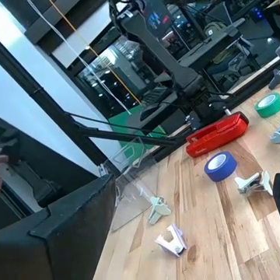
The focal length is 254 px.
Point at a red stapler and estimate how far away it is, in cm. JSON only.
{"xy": [217, 134], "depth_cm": 59.7}
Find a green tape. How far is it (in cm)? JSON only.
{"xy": [269, 105], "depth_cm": 55.1}
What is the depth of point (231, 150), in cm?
55.4
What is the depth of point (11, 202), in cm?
261.3
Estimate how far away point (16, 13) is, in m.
3.273
